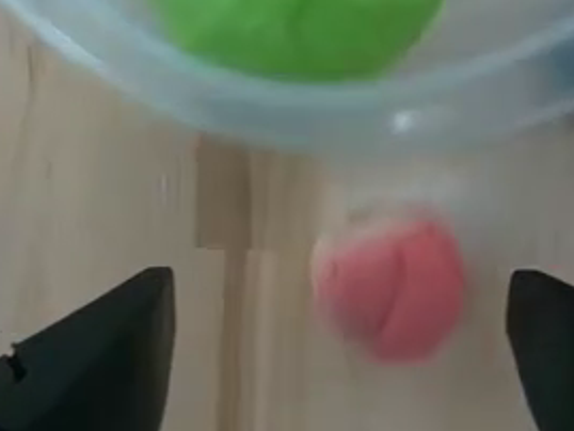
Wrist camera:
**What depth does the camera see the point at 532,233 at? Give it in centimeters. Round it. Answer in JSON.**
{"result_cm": 13}

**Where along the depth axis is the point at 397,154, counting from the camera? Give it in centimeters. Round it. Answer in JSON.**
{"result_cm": 13}

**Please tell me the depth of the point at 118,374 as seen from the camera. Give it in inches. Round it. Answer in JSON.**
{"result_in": 3}

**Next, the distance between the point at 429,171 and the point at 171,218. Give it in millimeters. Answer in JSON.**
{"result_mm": 48}

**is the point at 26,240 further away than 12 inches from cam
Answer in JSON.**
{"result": false}

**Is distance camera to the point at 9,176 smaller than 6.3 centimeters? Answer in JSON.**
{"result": false}

